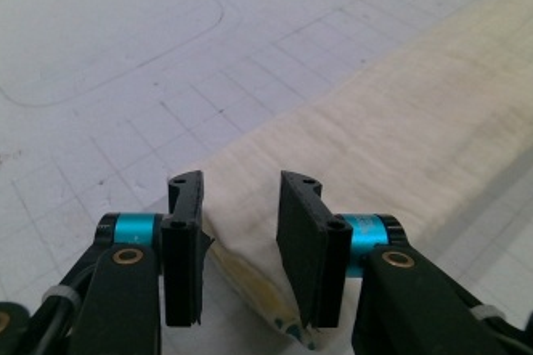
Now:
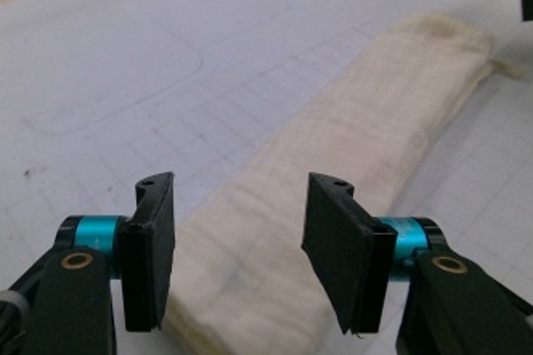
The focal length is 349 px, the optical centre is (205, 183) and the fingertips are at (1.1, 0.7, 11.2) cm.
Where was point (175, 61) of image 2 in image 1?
[188, 13]
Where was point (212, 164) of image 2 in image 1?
[235, 150]
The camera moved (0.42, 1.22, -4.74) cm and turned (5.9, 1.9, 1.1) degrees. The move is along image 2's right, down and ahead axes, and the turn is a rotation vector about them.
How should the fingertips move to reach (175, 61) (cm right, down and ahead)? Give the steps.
In image 1: (188, 13)
Lens distortion: small
Without the rotation = (188, 13) rotated by (-5.9, -1.9, -1.1) degrees = (175, 56)
Shift in y = 56 - 61 = -5 px, too small to triangulate
Estimated depth ≈ 27.8 cm
Right of the camera = (x - centre x) × depth / focal length = (175 - 205) × 27.8 / 349 = -2.4 cm
Down from the camera = (y - centre y) × depth / focal length = (61 - 183) × 27.8 / 349 = -9.7 cm
Offset = (right, down, depth) - fingertips = (-2.4, -9.7, 27.8) - (1.1, 0.7, 11.2) = (-3.5, -10.4, 16.6) cm
Would closing now pinch that exact spot? no
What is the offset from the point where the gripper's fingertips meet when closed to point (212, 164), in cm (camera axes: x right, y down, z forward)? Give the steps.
In image 1: (235, 150)
Lens distortion: small
Without the rotation = (235, 150) rotated by (-5.9, -1.9, -1.1) degrees = (223, 186)
Shift in y = 186 - 164 = 22 px
Pixels from centre = 186 - 183 = 3 px
Depth = (focal length × move down - pixels from centre × move ahead) / shift = (349 × 1.22 - 3 × (-4.74)) / 22 = (425.78 - (-14.22)) / 22 = 440 / 22 = 20.0 cm
Right of the camera = (x - centre x) × depth / focal length = (212 - 205) × 20.0 / 349 = 0.4 cm
Down from the camera = (y - centre y) × depth / focal length = (164 - 183) × 20.0 / 349 = -1.1 cm
Offset = (right, down, depth) - fingertips = (0.4, -1.1, 20.0) - (1.1, 0.7, 11.2) = (-0.7, -1.8, 8.8) cm
Would closing now pinch that exact spot? no
